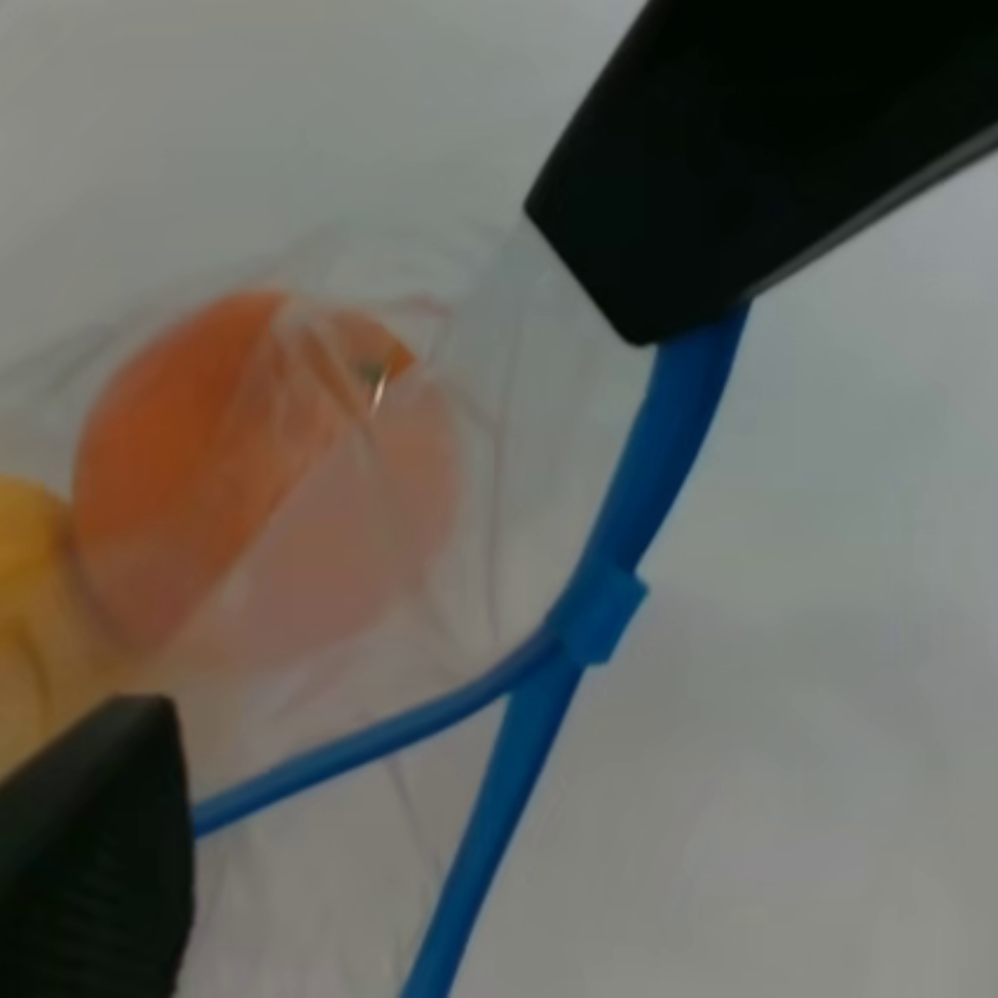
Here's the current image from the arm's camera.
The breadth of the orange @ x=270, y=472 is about 0.09 m.
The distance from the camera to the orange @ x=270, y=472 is 0.36 m.
